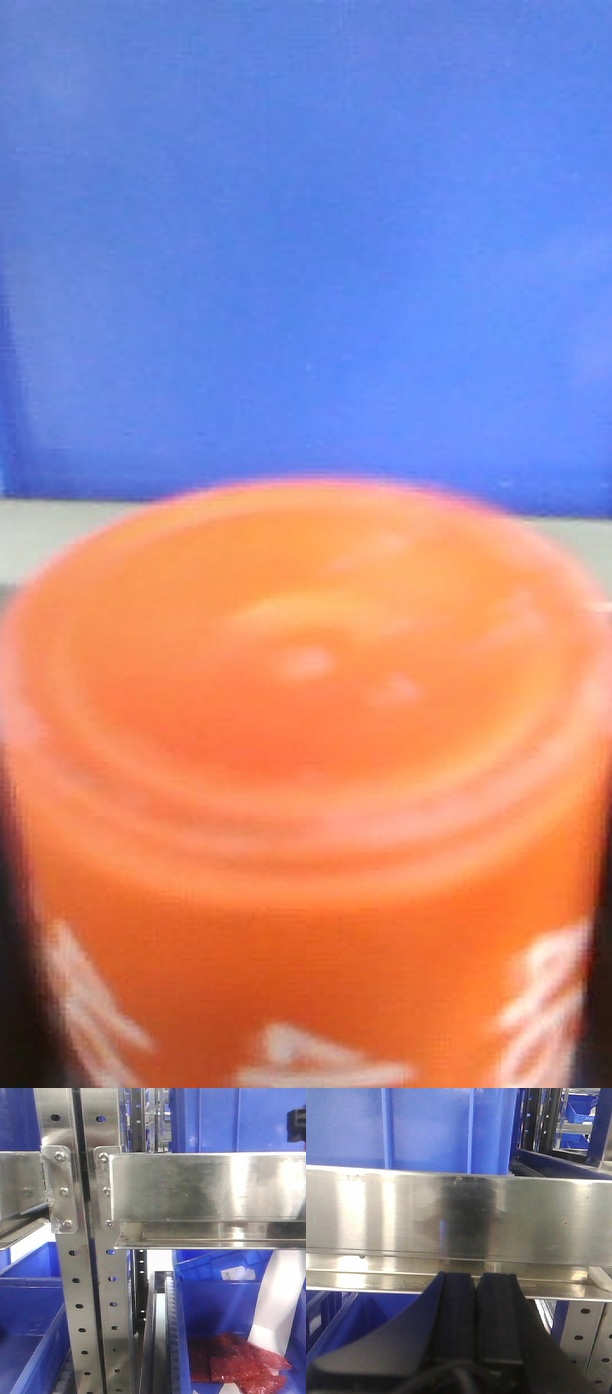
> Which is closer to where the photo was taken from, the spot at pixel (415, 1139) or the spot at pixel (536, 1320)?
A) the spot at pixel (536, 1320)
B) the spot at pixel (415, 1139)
A
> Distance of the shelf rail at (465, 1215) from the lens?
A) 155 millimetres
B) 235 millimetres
B
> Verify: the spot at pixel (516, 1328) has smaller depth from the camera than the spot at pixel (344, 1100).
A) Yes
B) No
A
